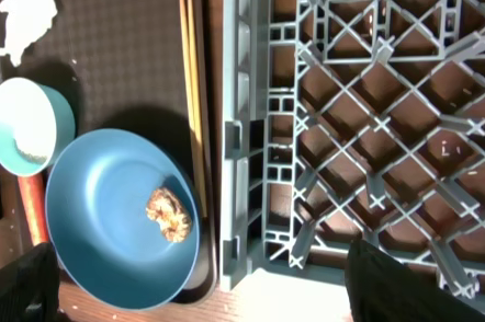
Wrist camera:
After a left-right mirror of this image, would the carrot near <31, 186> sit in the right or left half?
right
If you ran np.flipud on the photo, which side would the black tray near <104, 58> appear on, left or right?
left
